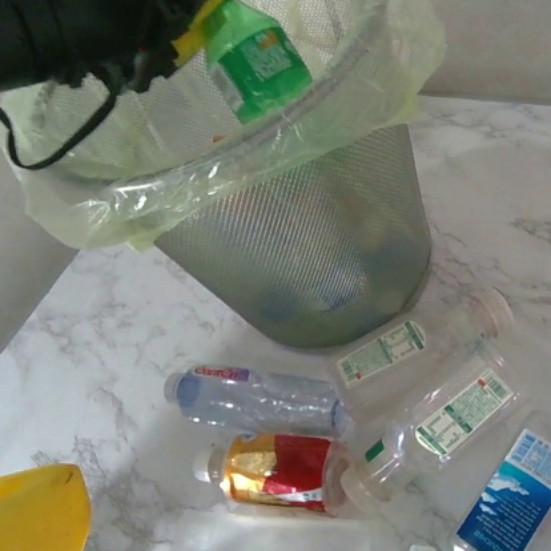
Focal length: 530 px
Q1. Is the red-printed bottle at (292, 471) too wide to go between the gripper's fingers at their full opening of 20 millimetres?
A1. yes

Q2. Left or right: which way does the blue-and-white label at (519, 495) travel to reach the green bottle at (258, 72) in this shot?
A2. left

Q3. The blue-and-white label stays put; if you carried the red-printed bottle at (292, 471) there, would you move it right or left across the image?
A3. right

Q4. The green bottle at (258, 72) won't move. To reach it, does the blue-and-white label go up or down in the image?
A4. up

